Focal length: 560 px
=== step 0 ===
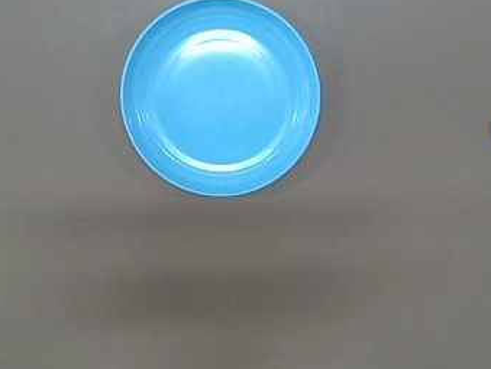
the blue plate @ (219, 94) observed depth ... 57.2 centimetres
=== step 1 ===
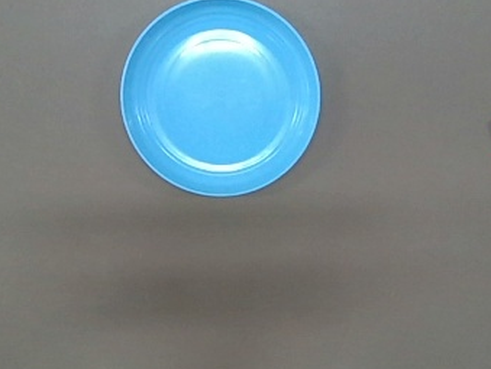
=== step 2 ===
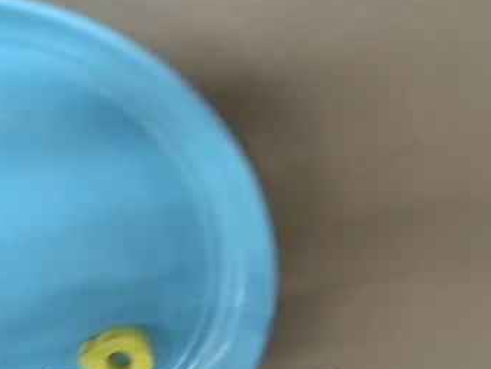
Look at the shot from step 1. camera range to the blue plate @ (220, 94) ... 57.2 centimetres
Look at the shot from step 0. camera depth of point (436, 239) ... 62.1 centimetres
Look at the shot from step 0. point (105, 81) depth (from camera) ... 57.2 centimetres
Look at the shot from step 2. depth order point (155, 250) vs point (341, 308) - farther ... point (341, 308)
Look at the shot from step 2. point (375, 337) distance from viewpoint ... 24.8 centimetres
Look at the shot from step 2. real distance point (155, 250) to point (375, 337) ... 10.8 centimetres
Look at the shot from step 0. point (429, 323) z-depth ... 64.1 centimetres
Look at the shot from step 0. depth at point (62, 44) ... 56.3 centimetres
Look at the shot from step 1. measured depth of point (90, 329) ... 62.6 centimetres
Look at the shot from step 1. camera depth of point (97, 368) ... 63.5 centimetres
